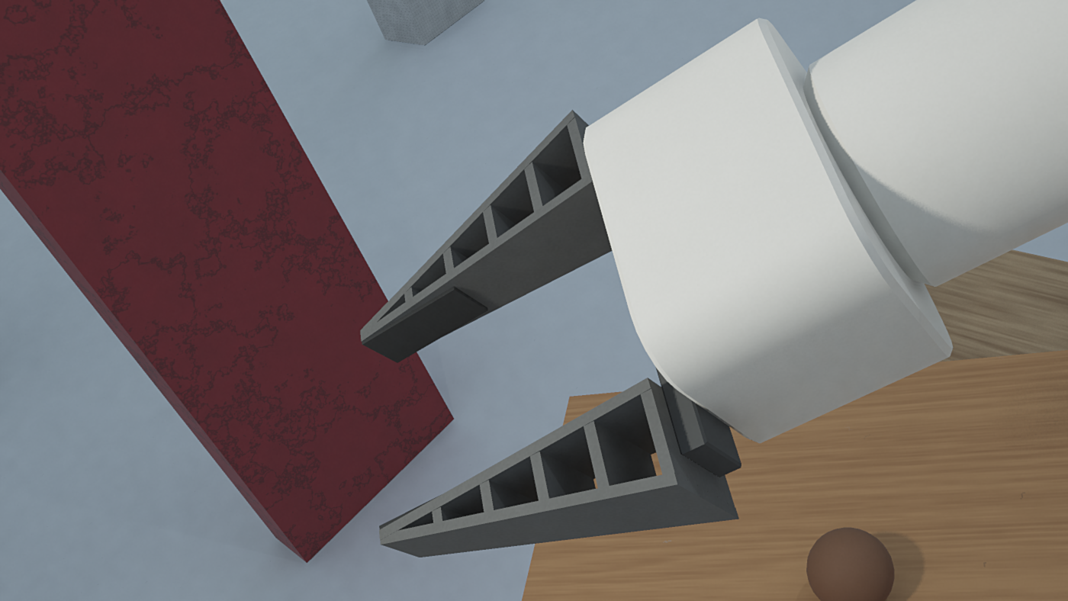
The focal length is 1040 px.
[INFO] further back: the surface at (146,591) or the surface at (862,587): surface at (146,591)
[INFO] range to the ball at (850,567) (meters): 0.475
[INFO] the ball at (850,567)–the surface at (120,159) distance (meters): 1.298
[INFO] the surface at (921,290) depth (meters): 0.213
[INFO] depth of the surface at (94,578) (meters): 2.088
[INFO] the surface at (120,159) depth (meters): 1.495
[INFO] depth reading for the surface at (403,306) (meters): 0.268
